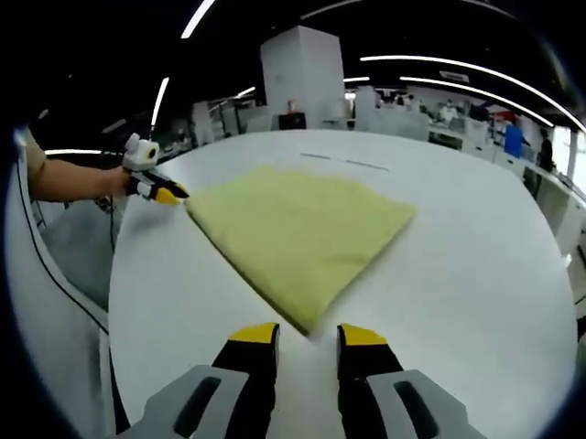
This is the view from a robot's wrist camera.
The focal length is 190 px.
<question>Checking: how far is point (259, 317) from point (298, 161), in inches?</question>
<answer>approximately 17.4 inches</answer>
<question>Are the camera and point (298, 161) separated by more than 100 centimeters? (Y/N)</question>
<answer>N</answer>
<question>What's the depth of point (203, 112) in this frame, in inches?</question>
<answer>approximately 164.2 inches</answer>
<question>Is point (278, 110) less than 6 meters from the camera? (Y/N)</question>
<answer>Y</answer>
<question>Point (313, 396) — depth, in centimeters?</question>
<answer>approximately 8.7 centimeters</answer>
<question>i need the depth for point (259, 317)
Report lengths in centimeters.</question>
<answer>approximately 14.0 centimeters</answer>
